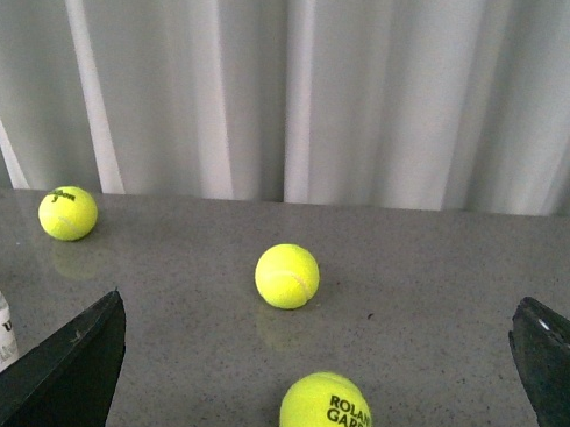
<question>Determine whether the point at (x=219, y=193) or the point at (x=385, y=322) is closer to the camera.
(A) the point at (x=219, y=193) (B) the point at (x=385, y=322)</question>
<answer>B</answer>
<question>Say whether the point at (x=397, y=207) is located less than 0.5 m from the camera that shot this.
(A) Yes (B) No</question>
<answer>B</answer>
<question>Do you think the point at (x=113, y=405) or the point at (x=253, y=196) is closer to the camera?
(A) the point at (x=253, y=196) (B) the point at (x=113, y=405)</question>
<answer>B</answer>
